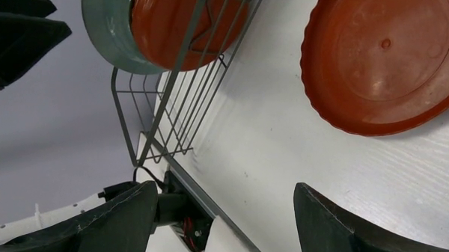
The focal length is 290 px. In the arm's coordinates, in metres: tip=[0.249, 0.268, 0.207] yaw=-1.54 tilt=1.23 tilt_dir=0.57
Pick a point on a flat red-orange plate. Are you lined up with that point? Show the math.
Flat red-orange plate: at (385, 47)
Spot straight below the gripper: (405, 181)
Gap right in the image ≈ -0.009 m
Gap up in the image ≈ 0.122 m
Image right, in the arm's axes = (cos(yaw), sin(yaw)) = (cos(-1.54), sin(-1.54)) = (0.031, -1.000)
Image up, in the arm's axes = (-sin(yaw), cos(yaw)) = (1.000, 0.031)
Move = gap right × image right + gap up × image up = -0.009 × (0.031, -1.000) + 0.122 × (1.000, 0.031) = (0.122, 0.013) m
Goal = tip + move = (0.249, 0.268) + (0.122, 0.013) = (0.371, 0.281) m
Length of the move = √(0.122² + 0.013²) = 0.123 m
Lined up (within 0.02 m)? 0.123 ≥ 0.02, so no
